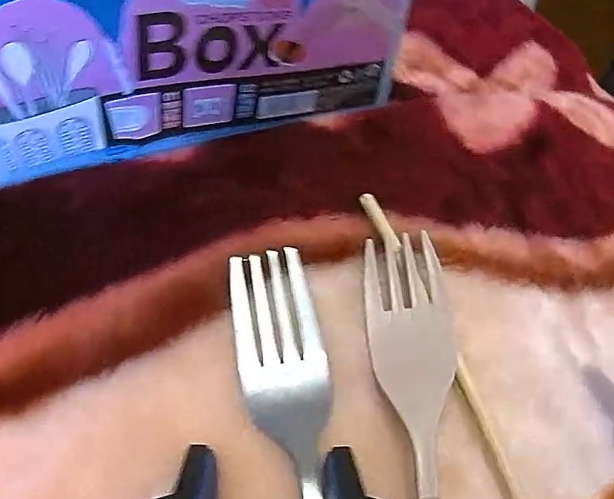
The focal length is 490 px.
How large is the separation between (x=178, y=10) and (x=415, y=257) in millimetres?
111

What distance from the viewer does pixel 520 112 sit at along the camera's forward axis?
229 mm

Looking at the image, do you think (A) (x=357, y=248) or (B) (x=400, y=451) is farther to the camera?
(A) (x=357, y=248)

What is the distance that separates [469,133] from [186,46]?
127 mm

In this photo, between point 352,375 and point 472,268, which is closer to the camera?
point 352,375

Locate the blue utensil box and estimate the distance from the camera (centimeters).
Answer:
[166,19], 14.6 centimeters

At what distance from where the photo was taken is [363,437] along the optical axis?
0.123m

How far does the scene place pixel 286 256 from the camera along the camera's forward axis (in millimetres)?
153

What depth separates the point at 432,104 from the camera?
8.77 inches

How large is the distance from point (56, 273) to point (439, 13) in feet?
0.942

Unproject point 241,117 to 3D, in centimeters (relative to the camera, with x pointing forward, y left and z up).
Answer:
(19.2, 2.6, 5.3)

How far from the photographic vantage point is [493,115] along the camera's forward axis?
0.223 meters

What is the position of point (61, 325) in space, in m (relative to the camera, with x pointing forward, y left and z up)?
(0.132, 0.072, -0.020)

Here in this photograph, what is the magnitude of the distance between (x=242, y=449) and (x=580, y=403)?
0.107m

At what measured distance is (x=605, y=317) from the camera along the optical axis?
6.26 inches

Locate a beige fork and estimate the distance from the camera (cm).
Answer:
(410, 339), 13.7 cm

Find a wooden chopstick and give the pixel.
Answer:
[494, 443]

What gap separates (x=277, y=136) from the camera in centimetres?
19.6

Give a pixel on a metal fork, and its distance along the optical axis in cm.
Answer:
(286, 363), 13.2 cm

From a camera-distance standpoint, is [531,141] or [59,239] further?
[531,141]

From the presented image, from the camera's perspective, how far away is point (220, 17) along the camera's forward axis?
15.4cm
